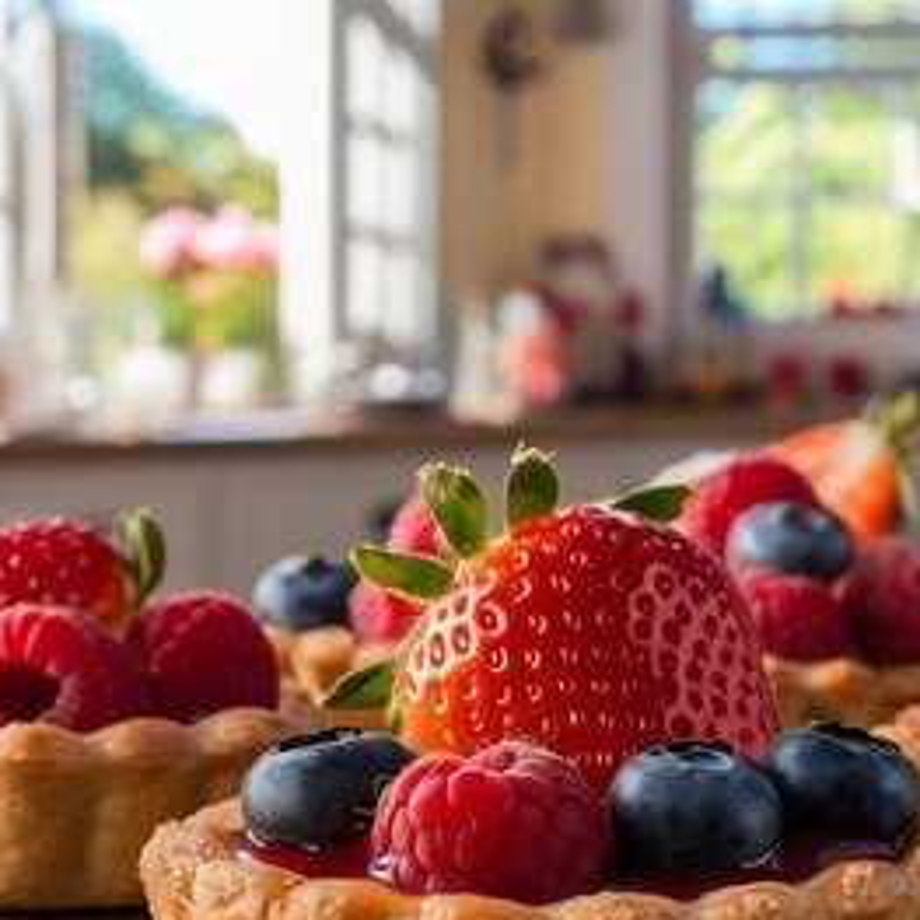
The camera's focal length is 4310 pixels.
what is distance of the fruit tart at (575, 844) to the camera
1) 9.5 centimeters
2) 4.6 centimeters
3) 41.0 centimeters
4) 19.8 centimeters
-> 3)
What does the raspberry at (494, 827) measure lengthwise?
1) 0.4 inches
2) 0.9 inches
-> 2)
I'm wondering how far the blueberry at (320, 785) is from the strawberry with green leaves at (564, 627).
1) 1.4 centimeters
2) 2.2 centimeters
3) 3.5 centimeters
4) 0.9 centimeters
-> 3)
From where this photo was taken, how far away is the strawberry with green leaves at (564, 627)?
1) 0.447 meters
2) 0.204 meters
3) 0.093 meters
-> 1)
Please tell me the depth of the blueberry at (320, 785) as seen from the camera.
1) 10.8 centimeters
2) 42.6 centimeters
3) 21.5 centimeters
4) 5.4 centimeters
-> 2)
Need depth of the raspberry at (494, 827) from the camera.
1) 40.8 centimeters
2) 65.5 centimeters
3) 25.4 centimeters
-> 1)
